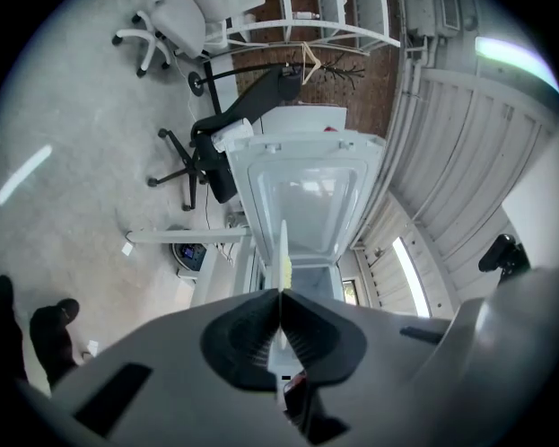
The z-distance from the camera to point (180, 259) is 80.4 cm.
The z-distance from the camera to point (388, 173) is 170.9 cm.
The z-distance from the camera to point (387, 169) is 174.3 cm.
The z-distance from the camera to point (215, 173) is 71.4 cm.
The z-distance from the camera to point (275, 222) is 27.9 cm.
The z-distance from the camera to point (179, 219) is 89.6 cm.
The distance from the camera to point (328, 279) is 36.1 cm.
